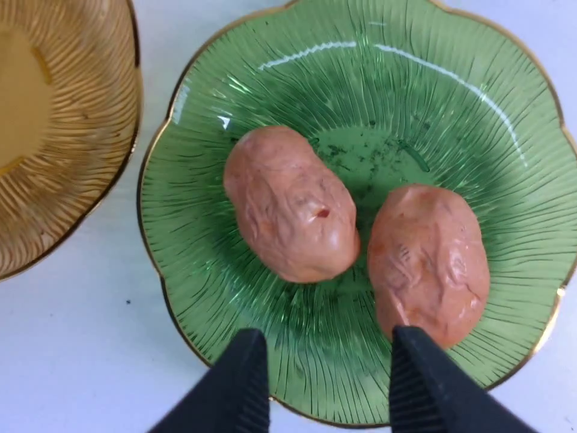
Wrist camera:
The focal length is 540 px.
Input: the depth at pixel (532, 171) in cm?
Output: 31.9 centimetres.
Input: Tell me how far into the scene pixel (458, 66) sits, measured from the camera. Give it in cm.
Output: 31.9 centimetres.
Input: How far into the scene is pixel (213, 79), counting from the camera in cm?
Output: 32.1 centimetres.
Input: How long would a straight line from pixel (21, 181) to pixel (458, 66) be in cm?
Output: 27.8 centimetres.
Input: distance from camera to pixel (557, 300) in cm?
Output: 30.2 centimetres.
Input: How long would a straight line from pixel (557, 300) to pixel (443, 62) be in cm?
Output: 15.1 centimetres.
